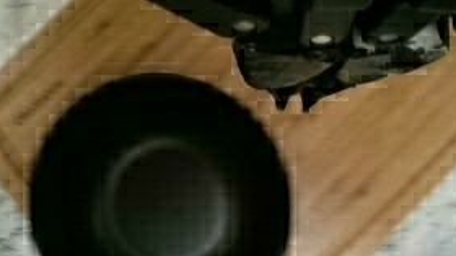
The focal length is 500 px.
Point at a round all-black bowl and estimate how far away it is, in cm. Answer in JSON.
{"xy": [162, 191], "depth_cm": 38.0}
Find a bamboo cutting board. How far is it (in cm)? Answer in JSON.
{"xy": [370, 150], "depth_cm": 38.4}
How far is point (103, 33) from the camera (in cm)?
39.6
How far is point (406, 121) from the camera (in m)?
0.387
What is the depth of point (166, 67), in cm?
39.2
